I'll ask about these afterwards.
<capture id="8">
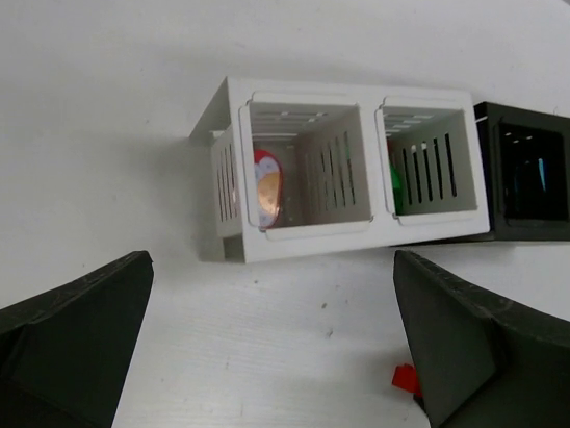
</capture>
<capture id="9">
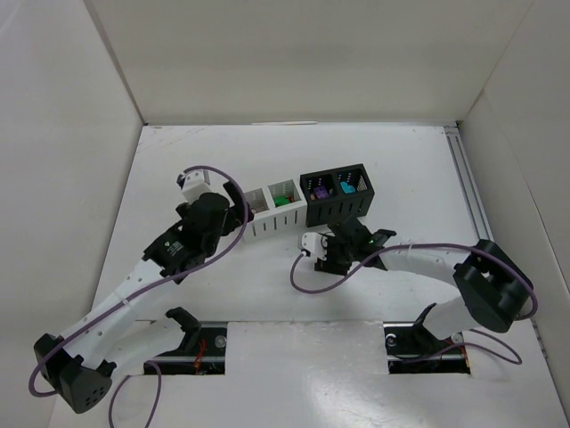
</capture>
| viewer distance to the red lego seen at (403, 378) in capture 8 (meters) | 0.39 |
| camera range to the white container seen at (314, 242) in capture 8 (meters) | 0.24 |
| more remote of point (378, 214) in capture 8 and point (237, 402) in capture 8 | point (237, 402) in capture 8 |
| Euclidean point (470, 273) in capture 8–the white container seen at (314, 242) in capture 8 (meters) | 0.29 |
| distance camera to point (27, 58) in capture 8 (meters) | 0.31 |
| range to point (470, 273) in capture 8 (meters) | 0.45 |
